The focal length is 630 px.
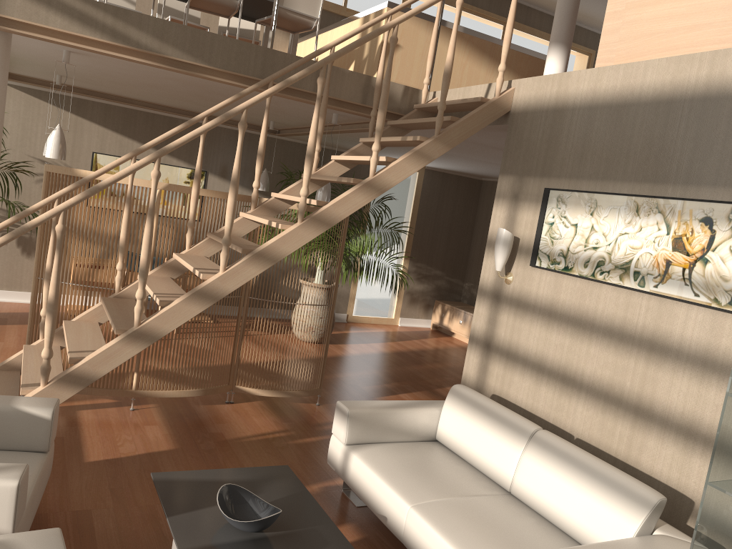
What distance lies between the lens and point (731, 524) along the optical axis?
231 cm

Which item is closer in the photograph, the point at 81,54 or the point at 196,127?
the point at 81,54

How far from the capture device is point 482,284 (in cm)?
436

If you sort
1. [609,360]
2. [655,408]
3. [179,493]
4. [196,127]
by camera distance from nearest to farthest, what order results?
[179,493] → [655,408] → [609,360] → [196,127]

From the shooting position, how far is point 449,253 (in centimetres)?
978

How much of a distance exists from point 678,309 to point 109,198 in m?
3.53

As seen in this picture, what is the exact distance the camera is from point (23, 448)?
2847 millimetres

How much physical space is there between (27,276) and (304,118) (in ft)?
12.0

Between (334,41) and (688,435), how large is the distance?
3.42m

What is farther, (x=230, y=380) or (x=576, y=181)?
(x=230, y=380)

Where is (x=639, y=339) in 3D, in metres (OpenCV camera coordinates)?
(1.39, 0.33, 3.22)

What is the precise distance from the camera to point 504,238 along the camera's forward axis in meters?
3.99

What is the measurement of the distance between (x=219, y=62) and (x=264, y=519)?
3.12 meters

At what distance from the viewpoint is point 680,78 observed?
315 centimetres

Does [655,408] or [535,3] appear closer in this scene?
[655,408]

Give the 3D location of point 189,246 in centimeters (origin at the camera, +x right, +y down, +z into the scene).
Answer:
(-122, -20, 438)

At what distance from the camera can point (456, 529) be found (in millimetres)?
2763

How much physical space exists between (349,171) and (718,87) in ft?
20.1

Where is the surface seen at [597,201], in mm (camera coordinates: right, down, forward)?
(1287, -403, 3518)

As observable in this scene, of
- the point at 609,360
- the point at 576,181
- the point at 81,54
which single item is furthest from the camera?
the point at 81,54

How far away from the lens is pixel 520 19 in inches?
379

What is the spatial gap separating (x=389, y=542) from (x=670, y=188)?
230cm

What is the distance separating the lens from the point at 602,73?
11.8 ft
